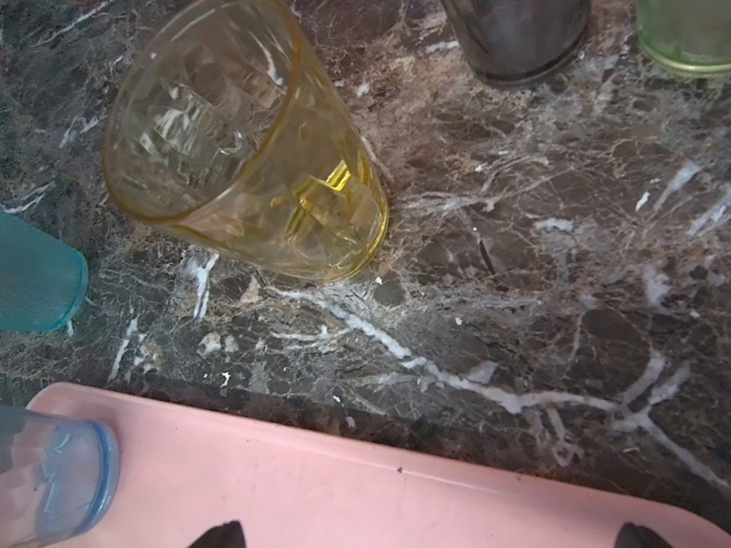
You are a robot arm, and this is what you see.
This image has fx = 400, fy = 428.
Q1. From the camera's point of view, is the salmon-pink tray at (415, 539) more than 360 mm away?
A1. no

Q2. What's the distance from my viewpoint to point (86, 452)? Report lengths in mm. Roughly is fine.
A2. I'd say 231 mm.

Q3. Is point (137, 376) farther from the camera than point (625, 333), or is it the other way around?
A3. That would be point (137, 376).

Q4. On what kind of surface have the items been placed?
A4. The items are on a dark brown and grey marble-patterned surface with white veins.

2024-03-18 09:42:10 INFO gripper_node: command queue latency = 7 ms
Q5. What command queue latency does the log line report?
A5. The log line reports a command queue latency of 7 ms.

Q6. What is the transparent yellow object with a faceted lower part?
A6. A drinking glass.

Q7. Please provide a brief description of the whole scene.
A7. Several translucent cups in yellow, teal, blue, green and dark grey are arranged around a dark, veined surface, with some only partly in view. A pink tray lies along the bottom of the view, and the blue cup is over its left end. Two dark tips, likely belonging to a gripper, are visible at the bottom edge.

